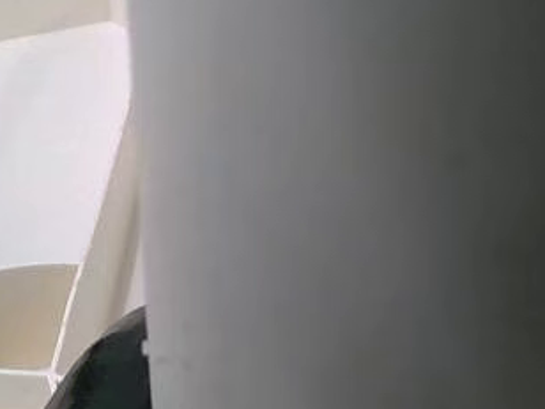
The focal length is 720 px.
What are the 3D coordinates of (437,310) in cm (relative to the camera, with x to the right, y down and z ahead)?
(1.1, 0.7, 4.7)

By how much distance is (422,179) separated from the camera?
0.142 feet

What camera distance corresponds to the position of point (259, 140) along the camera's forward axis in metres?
0.05

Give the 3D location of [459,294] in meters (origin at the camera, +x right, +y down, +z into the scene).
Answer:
(0.012, 0.006, 0.046)

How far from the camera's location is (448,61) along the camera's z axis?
1.59 inches

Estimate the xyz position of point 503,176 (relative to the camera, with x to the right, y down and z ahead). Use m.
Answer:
(0.013, -0.002, 0.042)

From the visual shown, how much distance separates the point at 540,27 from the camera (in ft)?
0.13

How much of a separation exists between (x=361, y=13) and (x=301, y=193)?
0.039ft

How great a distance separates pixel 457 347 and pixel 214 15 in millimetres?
27

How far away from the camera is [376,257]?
0.05 metres

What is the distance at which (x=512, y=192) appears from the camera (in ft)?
0.14

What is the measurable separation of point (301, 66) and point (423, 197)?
1.1 cm

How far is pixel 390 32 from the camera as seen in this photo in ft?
0.13

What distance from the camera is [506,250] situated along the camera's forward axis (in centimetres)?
4.4

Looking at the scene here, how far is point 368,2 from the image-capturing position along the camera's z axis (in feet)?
0.13
